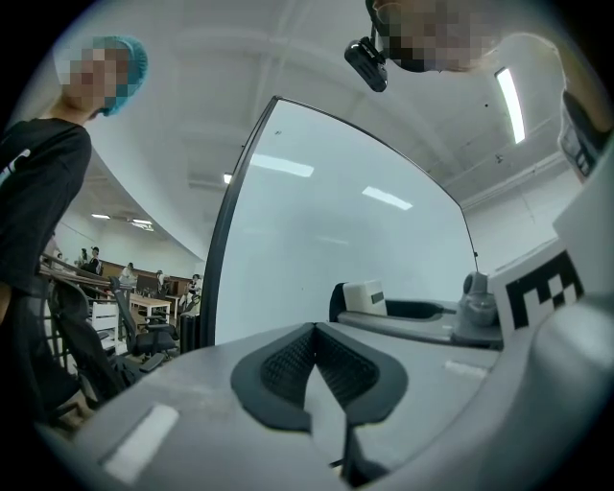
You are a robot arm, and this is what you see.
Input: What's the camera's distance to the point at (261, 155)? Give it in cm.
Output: 24 cm
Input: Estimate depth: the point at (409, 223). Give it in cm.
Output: 35 cm
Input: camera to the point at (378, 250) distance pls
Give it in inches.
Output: 11 in
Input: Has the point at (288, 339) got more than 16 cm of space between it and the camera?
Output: no
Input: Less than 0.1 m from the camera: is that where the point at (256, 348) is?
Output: yes
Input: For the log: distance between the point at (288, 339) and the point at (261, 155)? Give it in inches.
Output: 12 in
